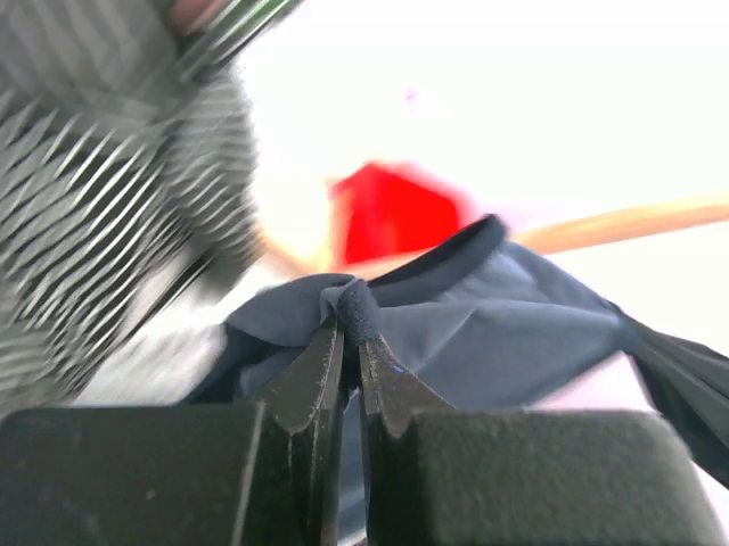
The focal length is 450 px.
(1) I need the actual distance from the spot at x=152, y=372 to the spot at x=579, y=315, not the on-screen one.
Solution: 33.5 centimeters
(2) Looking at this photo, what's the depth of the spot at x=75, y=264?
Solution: 25.5 centimeters
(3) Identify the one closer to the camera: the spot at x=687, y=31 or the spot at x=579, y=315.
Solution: the spot at x=579, y=315
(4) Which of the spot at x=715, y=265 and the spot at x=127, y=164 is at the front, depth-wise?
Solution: the spot at x=127, y=164
